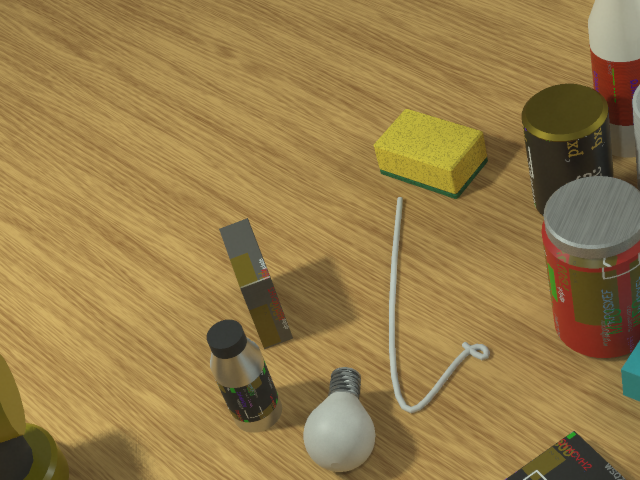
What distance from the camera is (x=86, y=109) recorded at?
1444 mm

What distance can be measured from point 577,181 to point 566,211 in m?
0.033

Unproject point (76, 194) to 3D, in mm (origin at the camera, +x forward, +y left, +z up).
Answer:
(1345, 255, 48)

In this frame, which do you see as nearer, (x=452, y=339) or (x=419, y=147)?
(x=452, y=339)

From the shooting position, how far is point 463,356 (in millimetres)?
1080

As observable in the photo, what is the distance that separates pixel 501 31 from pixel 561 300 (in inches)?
17.63

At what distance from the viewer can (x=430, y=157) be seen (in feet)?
3.956

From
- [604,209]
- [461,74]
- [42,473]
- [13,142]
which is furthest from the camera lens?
[13,142]

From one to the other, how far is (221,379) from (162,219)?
0.983 feet

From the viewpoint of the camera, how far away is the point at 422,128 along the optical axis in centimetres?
123.6

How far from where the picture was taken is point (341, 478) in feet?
3.374

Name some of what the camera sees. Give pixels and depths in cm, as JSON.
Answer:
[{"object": "jar", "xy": [594, 265], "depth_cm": 96.9}, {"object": "can", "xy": [565, 138], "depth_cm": 108.5}]

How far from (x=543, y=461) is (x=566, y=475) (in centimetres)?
2.1

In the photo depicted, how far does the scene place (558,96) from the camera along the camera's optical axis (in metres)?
1.119

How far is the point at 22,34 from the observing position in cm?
158.0

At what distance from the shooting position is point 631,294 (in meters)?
0.995

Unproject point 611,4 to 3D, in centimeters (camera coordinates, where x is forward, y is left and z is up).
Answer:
(109.7, -24.9, 20.1)

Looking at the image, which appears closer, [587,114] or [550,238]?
[550,238]
